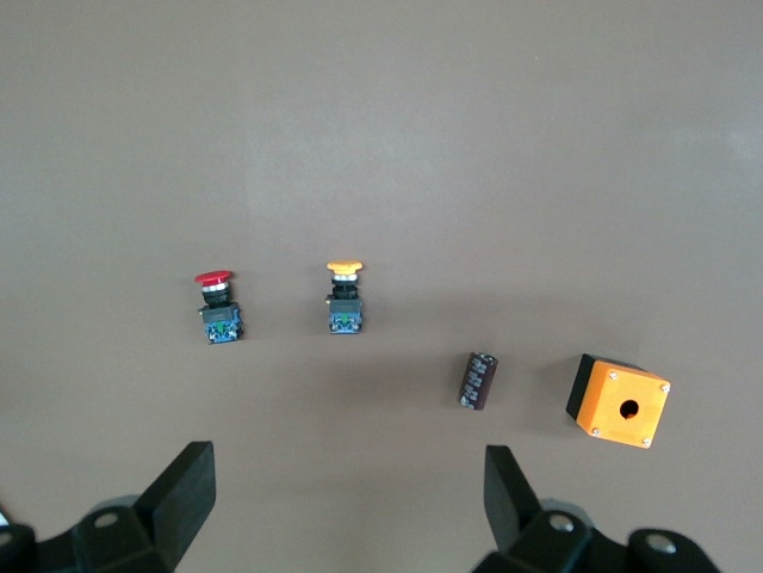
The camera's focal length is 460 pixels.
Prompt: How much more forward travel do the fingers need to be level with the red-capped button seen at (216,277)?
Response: It's 13.5 in.

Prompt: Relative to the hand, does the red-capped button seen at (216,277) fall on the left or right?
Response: I'd say left.

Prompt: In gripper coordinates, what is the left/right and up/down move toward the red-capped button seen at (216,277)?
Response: Move 6.6 in left and 1.3 in up.

